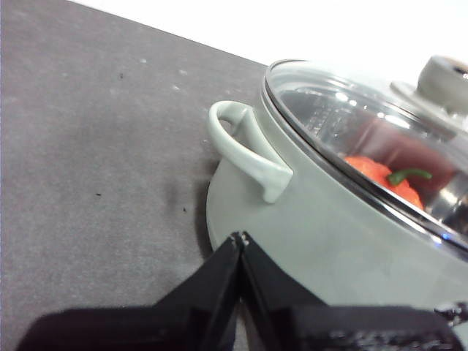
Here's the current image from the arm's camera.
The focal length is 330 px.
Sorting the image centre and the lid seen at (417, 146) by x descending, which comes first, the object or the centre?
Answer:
The object
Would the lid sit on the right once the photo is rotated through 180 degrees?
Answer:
No
